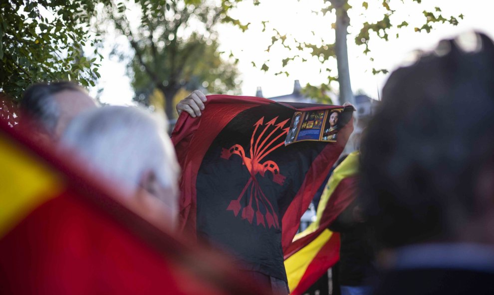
The camera is separated from the white-haired person near x=129, y=157 by 1.4 metres.
